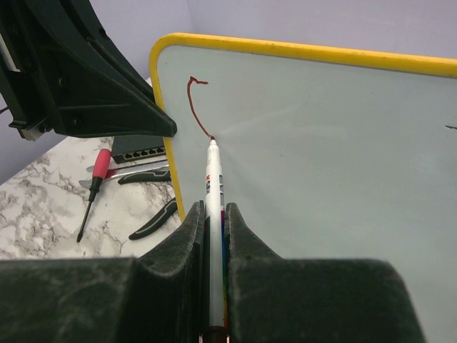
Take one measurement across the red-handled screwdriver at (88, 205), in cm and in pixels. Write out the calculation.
True size: about 16.0 cm
Edge pixels: (78, 242), (106, 149)
Apparent size = sqrt((106 - 78)^2 + (242 - 149)^2) = 97 px
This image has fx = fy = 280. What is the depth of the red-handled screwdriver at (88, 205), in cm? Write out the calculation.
Depth = focal length * true size / apparent size = 280 * 16.0 / 97 = 46.2 cm
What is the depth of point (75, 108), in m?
0.20
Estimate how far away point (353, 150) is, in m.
0.15
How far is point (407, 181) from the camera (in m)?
0.14
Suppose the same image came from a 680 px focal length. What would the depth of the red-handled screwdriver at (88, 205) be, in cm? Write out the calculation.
Depth = focal length * true size / apparent size = 680 * 16.0 / 97 = 112.2 cm
